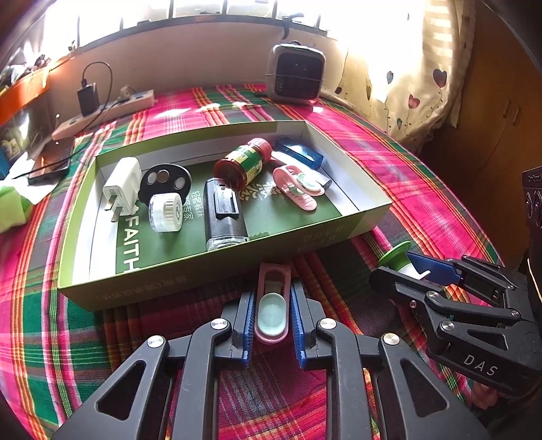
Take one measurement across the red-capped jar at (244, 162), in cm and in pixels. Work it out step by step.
Physical span ~ 3.0 cm
Opposite edges: (232, 150), (257, 175)
Apparent span = sqrt((257 - 232)**2 + (175 - 150)**2) = 35 px
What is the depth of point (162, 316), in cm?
10.8
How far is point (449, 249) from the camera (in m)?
0.18
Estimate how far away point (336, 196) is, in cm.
19.5
